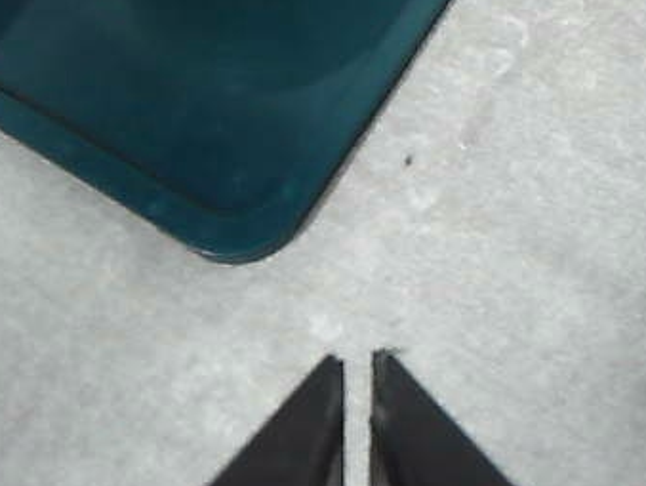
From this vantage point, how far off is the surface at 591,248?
From the lens, the surface at 591,248 is about 0.26 meters away.
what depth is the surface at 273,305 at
Measured from the camera, the surface at 273,305 is 0.27 meters away.
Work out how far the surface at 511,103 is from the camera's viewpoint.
The depth of the surface at 511,103 is 0.28 meters.
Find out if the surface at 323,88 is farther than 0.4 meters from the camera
No
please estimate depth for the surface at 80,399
In this image, the depth of the surface at 80,399 is roughly 0.27 meters.
